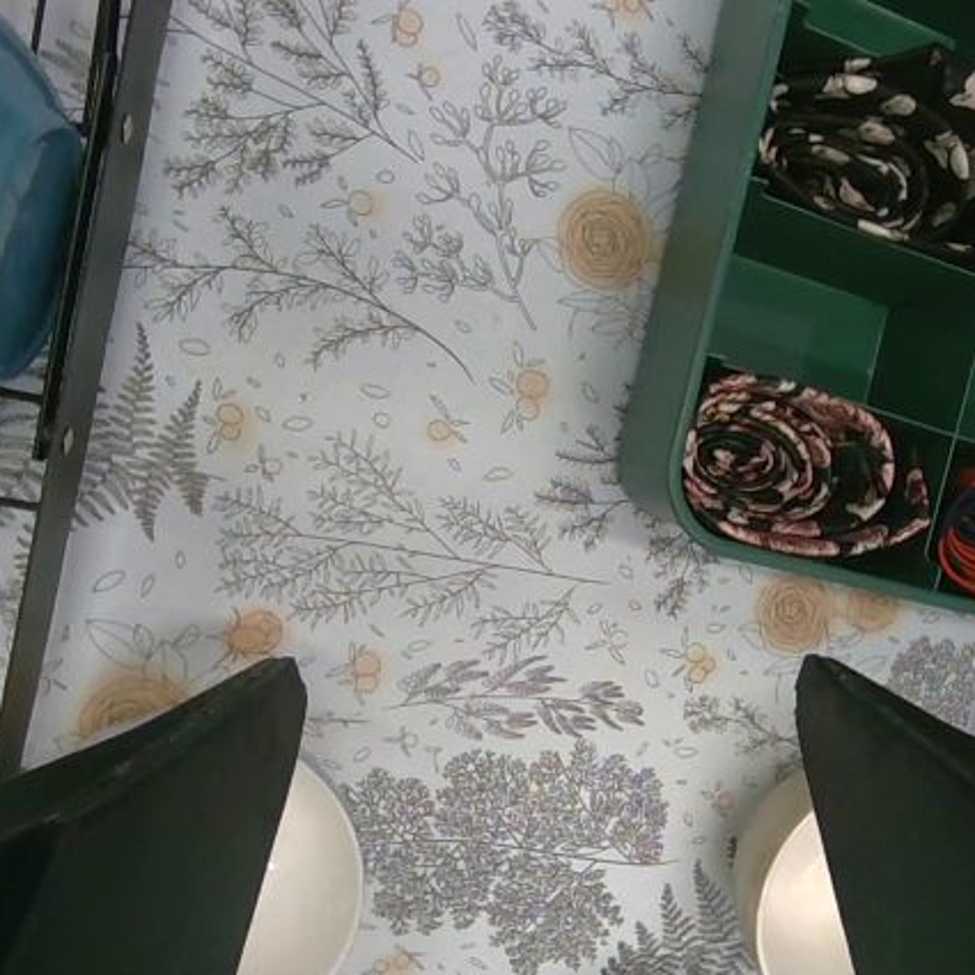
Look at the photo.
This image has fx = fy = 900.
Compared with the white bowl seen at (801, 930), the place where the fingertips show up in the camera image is higher.
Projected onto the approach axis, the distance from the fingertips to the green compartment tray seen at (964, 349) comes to 20.3 cm.
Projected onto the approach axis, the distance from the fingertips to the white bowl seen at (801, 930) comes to 5.3 cm.
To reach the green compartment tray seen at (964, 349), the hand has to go right.
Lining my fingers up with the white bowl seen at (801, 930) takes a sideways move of 11.3 cm to the right.
